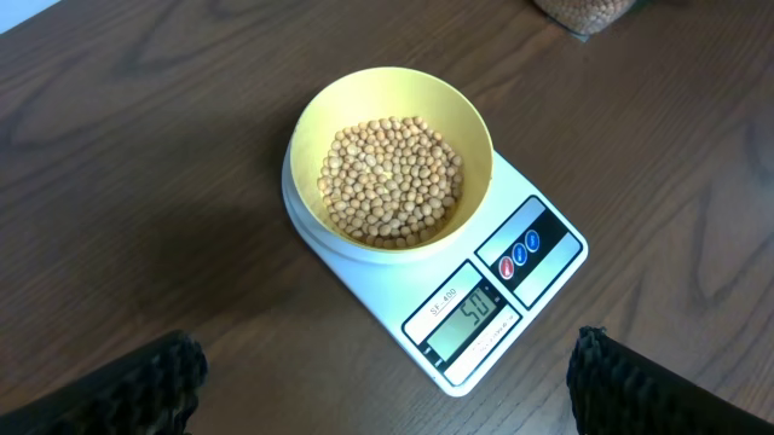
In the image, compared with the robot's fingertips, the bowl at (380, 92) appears higher.
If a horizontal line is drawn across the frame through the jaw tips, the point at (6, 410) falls below it.
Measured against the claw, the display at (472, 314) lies right.
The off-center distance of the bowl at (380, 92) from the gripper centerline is 0.7 cm left.
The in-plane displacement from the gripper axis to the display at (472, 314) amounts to 5.6 cm right and 10.5 cm down.
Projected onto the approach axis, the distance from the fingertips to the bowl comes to 20.8 cm.
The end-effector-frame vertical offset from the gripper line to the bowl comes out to 3.2 cm up.
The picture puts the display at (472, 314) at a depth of 26.9 cm.
